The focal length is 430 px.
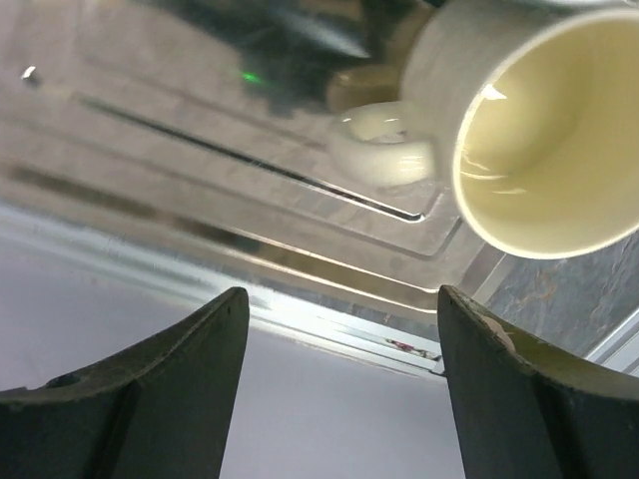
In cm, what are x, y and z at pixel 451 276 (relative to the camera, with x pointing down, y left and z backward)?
(2.5, -8.7, -28.0)

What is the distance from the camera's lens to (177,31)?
0.666 feet

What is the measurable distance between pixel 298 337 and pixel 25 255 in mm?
215

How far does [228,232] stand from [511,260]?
0.18 m

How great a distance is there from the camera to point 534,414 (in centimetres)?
7.1

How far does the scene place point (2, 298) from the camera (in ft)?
1.01

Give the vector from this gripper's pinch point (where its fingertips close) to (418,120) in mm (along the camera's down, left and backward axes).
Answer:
(-66, -32, -19)

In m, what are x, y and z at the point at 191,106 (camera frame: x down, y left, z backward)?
(-0.067, 0.064, -0.222)

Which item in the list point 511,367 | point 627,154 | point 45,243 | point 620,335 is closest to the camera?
point 511,367

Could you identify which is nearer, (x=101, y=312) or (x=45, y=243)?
(x=45, y=243)

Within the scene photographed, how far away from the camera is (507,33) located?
0.13m

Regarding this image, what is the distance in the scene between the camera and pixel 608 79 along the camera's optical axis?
18.3cm

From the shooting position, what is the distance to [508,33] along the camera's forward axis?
0.433ft

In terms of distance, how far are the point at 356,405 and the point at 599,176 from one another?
0.25m

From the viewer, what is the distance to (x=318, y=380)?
1.158 ft

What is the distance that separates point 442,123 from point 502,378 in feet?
0.31

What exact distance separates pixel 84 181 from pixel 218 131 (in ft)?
0.27

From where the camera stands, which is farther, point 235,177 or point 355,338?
point 355,338

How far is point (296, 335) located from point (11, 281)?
21.2 cm

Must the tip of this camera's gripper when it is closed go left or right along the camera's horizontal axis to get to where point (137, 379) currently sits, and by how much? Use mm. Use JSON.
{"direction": "left", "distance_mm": 39}

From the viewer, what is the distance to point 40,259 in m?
0.34

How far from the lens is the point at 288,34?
7.96 inches

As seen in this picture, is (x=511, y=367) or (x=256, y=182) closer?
(x=511, y=367)

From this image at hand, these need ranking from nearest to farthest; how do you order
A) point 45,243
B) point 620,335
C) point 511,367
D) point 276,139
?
point 511,367 → point 276,139 → point 45,243 → point 620,335

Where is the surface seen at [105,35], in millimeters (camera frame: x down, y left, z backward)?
(-94, 99, -205)

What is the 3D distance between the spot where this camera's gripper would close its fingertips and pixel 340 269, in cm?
12.7

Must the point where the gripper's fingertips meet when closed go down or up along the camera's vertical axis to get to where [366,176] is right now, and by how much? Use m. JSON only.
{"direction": "up", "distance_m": 0.043}
